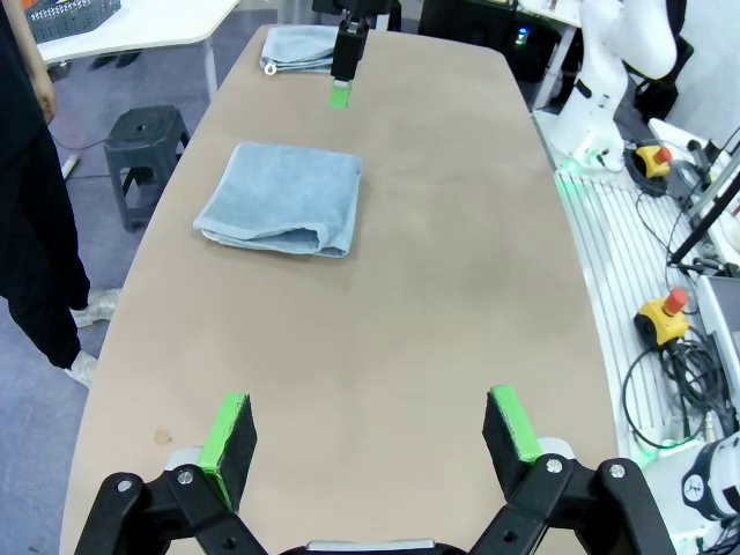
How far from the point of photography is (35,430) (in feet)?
3.539

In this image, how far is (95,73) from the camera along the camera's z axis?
2.285 metres

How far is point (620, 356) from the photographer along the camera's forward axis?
2.069ft

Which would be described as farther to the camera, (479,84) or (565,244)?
(479,84)

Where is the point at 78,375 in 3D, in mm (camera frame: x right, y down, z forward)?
(-937, 289, 1104)

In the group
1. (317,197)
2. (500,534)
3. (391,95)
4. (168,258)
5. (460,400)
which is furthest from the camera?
(391,95)

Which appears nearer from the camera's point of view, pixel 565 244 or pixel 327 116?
pixel 565 244

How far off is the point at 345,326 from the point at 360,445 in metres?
0.131

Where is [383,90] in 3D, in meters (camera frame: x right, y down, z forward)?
(0.028, -0.361, 0.720)

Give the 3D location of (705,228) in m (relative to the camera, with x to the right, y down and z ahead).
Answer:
(0.634, -0.107, 0.601)

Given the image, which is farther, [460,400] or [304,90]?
[304,90]

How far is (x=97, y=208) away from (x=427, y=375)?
1829mm

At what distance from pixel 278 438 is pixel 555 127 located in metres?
0.928

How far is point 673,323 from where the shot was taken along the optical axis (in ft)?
1.969

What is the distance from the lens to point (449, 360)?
44.7 centimetres

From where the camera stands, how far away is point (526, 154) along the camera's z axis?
0.664 m

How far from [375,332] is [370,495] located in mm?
174

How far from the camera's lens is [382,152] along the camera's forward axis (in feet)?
2.036

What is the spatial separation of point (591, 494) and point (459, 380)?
13.91 inches

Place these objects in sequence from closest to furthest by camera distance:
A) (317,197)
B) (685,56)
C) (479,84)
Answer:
(317,197), (479,84), (685,56)

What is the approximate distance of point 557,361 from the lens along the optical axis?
45.7cm

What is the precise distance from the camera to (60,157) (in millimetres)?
1797

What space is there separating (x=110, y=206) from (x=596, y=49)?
191.8 cm
